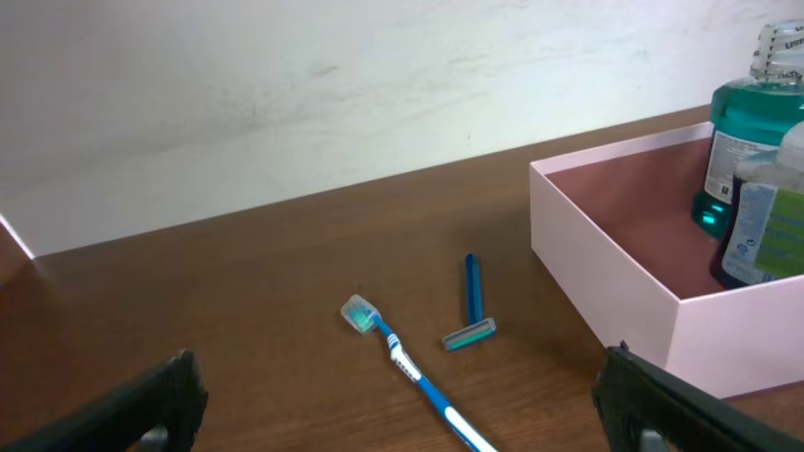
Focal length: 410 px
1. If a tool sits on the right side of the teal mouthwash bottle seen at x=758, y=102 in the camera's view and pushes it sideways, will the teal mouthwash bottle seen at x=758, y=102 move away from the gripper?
no
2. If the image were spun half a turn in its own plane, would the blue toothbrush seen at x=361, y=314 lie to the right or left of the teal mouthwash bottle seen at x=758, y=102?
right
